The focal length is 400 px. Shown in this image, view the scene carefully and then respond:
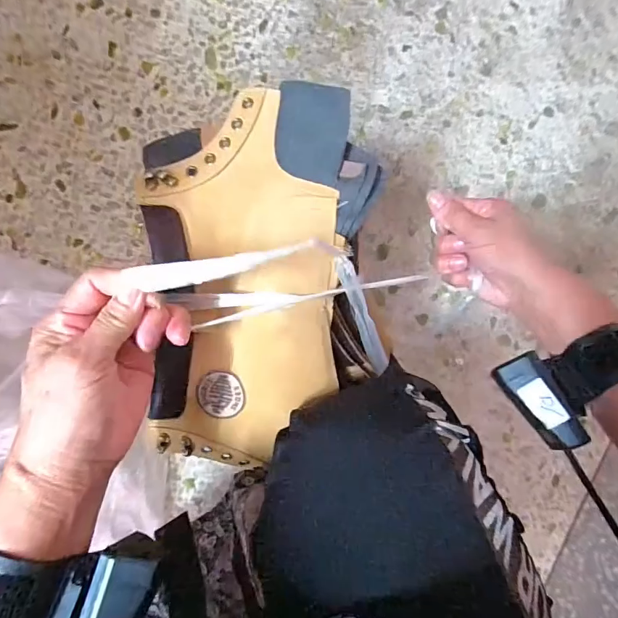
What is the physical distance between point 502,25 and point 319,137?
40.7 centimetres

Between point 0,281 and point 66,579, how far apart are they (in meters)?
0.39

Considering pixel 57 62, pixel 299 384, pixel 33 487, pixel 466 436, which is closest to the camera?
pixel 33 487

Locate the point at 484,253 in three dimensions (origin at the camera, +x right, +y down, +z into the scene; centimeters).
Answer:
(13.9, -4.4, 32.1)

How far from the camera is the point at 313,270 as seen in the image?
29.1 cm

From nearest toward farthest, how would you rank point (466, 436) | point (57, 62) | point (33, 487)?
point (33, 487), point (466, 436), point (57, 62)

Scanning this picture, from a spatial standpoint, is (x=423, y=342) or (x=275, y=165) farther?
(x=423, y=342)

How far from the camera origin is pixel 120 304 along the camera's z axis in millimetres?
225

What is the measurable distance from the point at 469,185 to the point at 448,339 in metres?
0.21

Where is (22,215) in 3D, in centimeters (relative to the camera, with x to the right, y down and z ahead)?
(-35.7, -11.7, 50.2)

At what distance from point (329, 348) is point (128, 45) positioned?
1.530ft

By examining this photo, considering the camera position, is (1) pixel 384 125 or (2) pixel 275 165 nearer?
(2) pixel 275 165

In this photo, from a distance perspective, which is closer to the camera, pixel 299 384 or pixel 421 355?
pixel 299 384

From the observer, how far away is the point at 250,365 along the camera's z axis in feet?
0.99

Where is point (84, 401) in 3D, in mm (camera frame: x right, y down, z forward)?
(-114, 47, 205)

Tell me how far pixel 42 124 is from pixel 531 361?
593 millimetres

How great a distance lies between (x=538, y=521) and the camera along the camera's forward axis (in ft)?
1.93

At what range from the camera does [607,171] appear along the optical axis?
0.53 m

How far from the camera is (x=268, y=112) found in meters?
0.30

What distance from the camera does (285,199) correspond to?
29.3cm

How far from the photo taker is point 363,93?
517mm

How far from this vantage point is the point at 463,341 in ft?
1.83

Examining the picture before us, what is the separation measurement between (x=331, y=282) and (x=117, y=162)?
0.37 meters
